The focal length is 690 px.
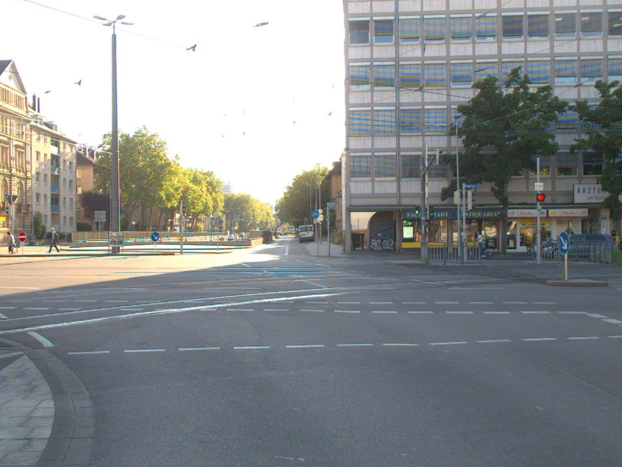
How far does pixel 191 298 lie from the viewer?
52.7 ft

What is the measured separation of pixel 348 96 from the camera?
163 feet

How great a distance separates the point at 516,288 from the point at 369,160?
32.5 metres

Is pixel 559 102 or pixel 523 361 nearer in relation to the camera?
pixel 523 361

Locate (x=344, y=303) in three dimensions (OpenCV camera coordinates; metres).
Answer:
(0.70, 1.41, 14.77)

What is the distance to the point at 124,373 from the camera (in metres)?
7.53

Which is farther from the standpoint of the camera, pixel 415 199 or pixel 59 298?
pixel 415 199

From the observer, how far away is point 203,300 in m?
15.5

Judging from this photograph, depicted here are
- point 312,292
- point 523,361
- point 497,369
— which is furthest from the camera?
point 312,292

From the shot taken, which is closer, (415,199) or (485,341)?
(485,341)

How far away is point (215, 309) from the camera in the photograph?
13.6 meters

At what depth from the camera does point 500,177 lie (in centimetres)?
4467

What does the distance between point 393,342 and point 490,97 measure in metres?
36.3

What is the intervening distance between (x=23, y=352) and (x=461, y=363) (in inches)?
215

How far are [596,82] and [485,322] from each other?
38.3 m

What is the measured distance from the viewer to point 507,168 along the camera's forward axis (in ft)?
148

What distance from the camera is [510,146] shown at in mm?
43831

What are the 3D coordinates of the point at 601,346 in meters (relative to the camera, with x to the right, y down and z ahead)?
(3.94, 1.46, 9.54)

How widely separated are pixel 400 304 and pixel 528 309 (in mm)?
2545

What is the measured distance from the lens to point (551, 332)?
10.7m

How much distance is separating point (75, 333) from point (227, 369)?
3658mm

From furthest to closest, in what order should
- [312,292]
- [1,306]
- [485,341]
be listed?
[312,292] → [1,306] → [485,341]

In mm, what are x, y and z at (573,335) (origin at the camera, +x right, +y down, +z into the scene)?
(3907, 1443, 10425)
